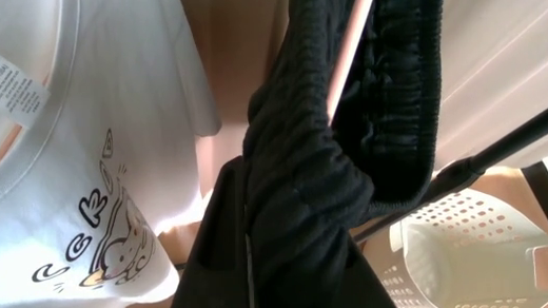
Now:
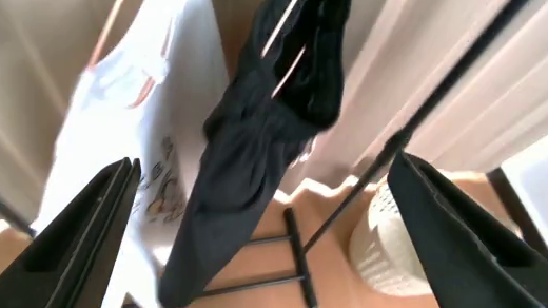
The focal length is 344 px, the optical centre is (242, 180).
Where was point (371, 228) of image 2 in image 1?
[394, 249]
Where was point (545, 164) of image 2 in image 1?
out of view
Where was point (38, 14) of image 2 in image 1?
out of view
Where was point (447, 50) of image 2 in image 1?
[518, 26]
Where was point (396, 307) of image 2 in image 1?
out of view
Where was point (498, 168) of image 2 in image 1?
[537, 163]
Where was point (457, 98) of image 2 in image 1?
[513, 89]
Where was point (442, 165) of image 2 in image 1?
hidden
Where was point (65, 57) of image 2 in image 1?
out of view
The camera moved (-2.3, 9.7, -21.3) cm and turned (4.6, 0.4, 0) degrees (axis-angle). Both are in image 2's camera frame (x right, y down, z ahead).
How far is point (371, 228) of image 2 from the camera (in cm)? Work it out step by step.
Same point in image 1: (394, 249)
Lens distortion: small
Corrected for the turn = (394, 249) rotated by (-4.6, -0.4, 0) degrees = (394, 278)
Shift in y = 278 - 228 = 50 px
Pixels from centre = 278 - 180 = 98 px
Depth = (focal length * move down - pixels from centre * move ahead) / shift = (344 * 9.7 - 98 * (-21.3)) / 50 = (3336.8 - (-2087.4)) / 50 = 5424.2 / 50 = 108.5 cm
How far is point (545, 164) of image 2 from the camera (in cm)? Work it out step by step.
Same point in image 1: out of view, so can't triangulate
Estimated depth: about 137.4 cm
